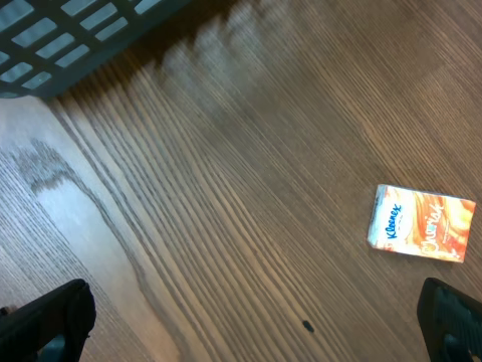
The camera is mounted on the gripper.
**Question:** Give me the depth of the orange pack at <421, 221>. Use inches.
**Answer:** 10.1in

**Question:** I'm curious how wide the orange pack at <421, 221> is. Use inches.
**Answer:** 2.0in

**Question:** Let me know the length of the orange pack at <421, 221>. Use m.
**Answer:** 0.074m

